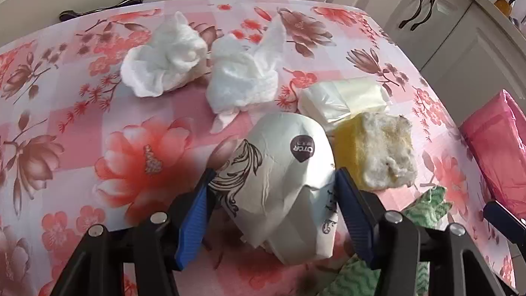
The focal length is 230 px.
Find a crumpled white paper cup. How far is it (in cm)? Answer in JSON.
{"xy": [285, 187], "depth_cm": 10.0}
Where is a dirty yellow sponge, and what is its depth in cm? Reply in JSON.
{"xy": [375, 153], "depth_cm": 14.4}
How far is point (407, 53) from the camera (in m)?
0.645
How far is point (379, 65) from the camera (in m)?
0.279
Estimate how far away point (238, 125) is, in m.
0.170
